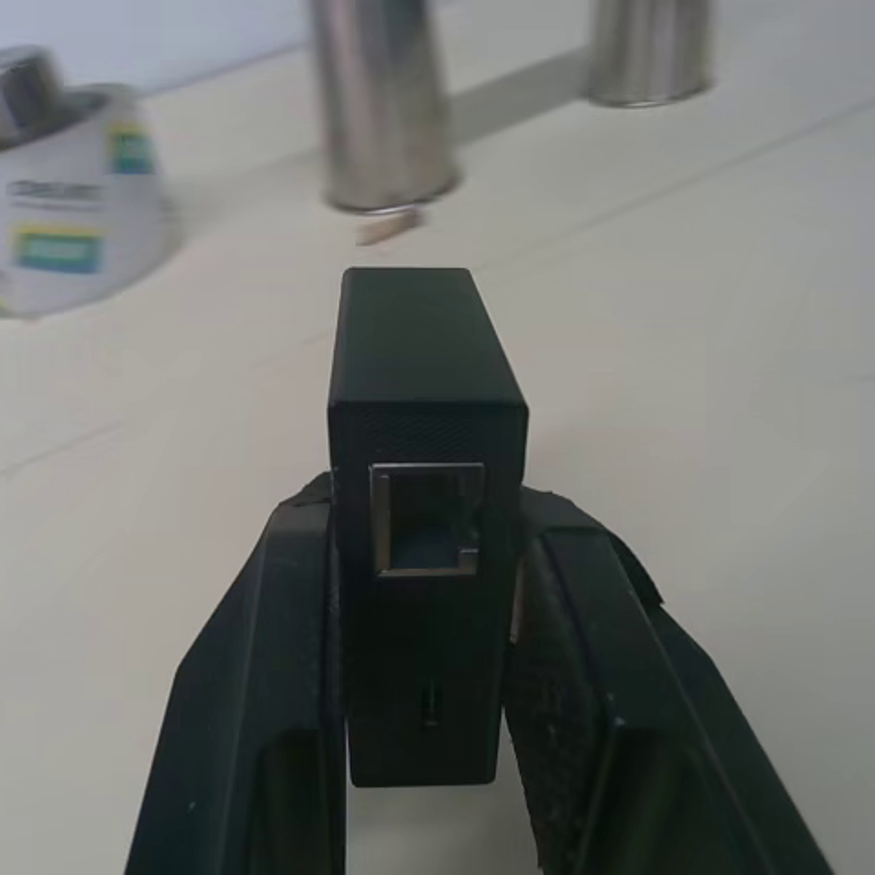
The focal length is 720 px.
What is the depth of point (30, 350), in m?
0.264
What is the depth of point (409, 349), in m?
0.081
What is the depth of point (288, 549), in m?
0.075
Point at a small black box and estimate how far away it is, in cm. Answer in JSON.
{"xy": [425, 411], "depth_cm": 7.1}
